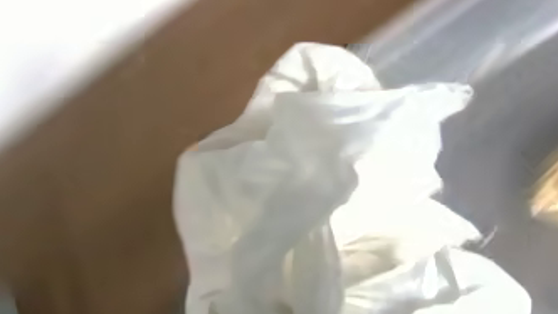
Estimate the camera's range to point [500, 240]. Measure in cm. 33.7
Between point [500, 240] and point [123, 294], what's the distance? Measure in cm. 30.2
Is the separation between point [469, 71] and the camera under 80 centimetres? yes
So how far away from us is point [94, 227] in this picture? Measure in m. 0.498
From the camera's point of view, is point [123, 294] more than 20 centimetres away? yes
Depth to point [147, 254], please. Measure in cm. 46.5
